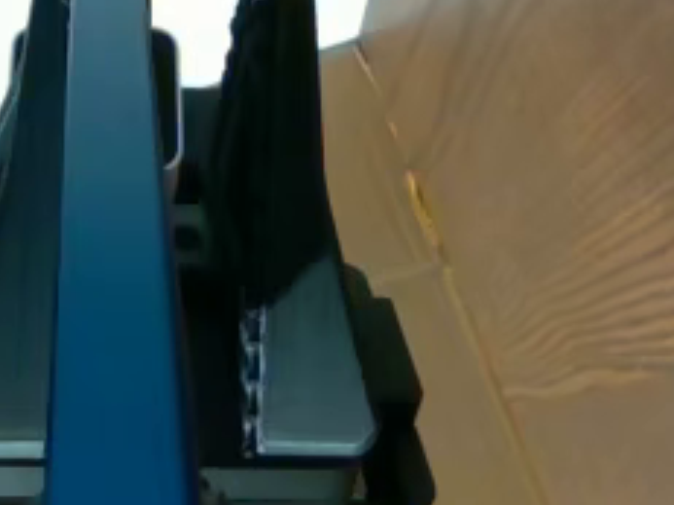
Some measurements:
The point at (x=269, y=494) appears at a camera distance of 15.7 centimeters.
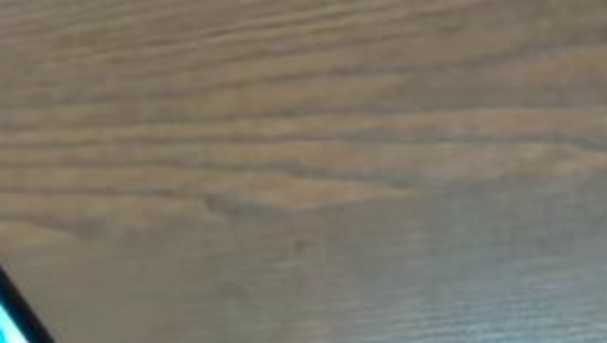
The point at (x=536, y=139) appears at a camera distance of 30.2 centimeters.
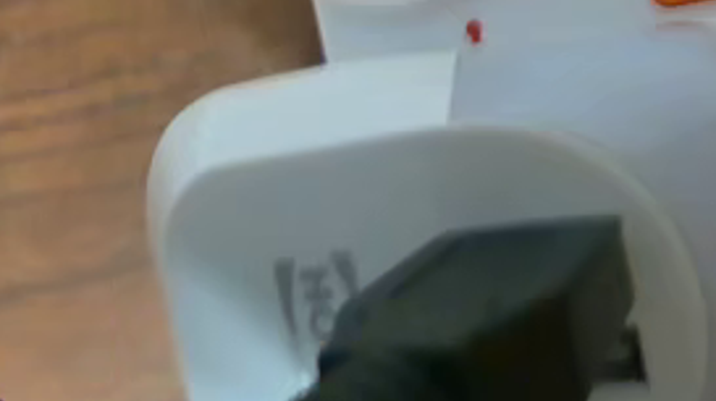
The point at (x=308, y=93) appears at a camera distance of 8.1 centimeters.
